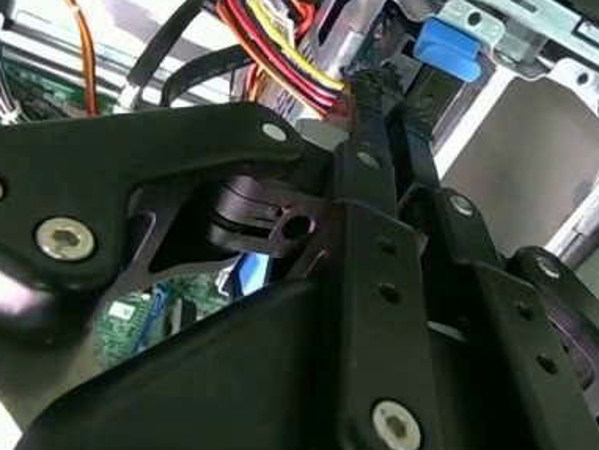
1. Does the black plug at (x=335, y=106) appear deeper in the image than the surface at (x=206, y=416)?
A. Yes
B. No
A.
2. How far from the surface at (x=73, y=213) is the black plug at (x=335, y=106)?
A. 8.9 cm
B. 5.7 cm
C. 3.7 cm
A.
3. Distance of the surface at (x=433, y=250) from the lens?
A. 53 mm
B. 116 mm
B.
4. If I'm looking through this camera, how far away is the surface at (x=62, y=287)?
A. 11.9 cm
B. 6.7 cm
B.
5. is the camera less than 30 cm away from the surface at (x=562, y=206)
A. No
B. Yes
B.
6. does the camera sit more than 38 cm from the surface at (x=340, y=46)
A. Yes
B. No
B.
